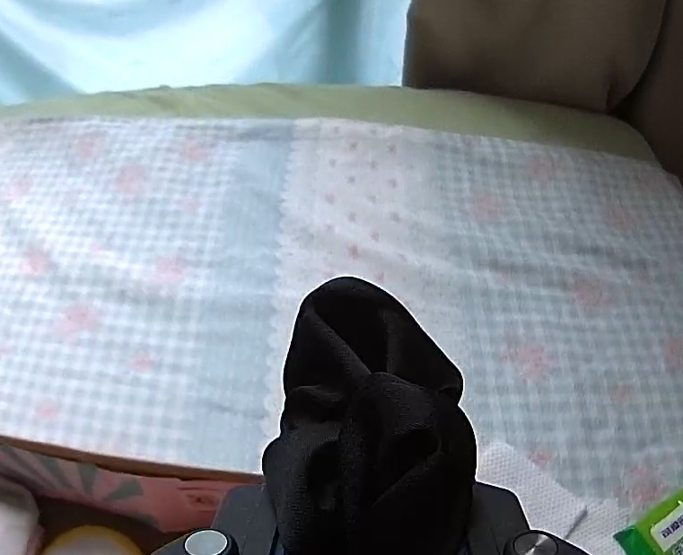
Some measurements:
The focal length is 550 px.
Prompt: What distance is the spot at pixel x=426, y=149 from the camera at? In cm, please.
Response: The depth is 68.3 centimetres.

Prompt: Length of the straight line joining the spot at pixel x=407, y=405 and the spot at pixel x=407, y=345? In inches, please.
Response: roughly 0.8 inches

